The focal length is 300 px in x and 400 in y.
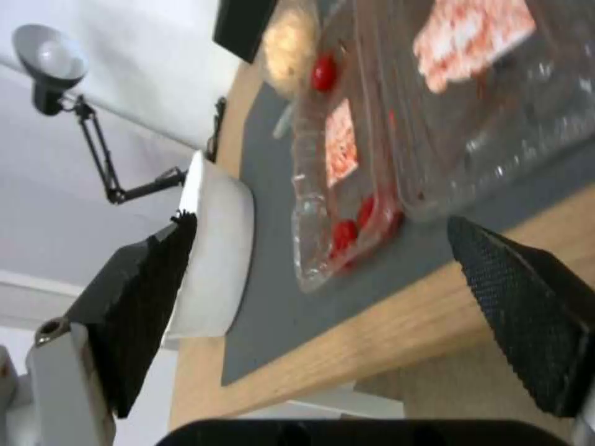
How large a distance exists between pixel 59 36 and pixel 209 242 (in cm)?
61.8

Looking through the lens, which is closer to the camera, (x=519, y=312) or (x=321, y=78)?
(x=519, y=312)

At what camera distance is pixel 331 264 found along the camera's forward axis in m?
0.215

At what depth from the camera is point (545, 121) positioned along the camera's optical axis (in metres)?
0.141

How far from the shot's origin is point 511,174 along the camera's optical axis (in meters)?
0.150

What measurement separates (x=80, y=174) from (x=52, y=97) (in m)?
0.473

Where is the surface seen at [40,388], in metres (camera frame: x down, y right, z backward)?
(0.025, -0.052, -0.061)

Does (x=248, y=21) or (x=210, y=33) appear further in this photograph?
(x=210, y=33)

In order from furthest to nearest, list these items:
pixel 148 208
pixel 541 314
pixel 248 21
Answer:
pixel 148 208, pixel 248 21, pixel 541 314

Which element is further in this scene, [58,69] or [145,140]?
[145,140]

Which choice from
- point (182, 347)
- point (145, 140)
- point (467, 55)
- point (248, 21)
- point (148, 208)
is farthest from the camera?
point (148, 208)

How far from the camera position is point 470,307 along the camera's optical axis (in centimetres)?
15.6

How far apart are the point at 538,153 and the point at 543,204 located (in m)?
0.018

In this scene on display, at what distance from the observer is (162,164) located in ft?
3.401

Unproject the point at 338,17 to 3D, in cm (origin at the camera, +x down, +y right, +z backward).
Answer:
(-15.8, 4.0, -31.0)

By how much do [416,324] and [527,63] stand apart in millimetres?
119

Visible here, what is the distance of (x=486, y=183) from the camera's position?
0.160 metres

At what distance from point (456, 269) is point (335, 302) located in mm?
110

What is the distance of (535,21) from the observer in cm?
15.0

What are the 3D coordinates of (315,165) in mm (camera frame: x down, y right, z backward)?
(-38, 15, -276)

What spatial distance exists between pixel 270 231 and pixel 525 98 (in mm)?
300

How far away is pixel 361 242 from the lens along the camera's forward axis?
19.0 centimetres

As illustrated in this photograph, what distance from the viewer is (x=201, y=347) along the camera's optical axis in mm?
615
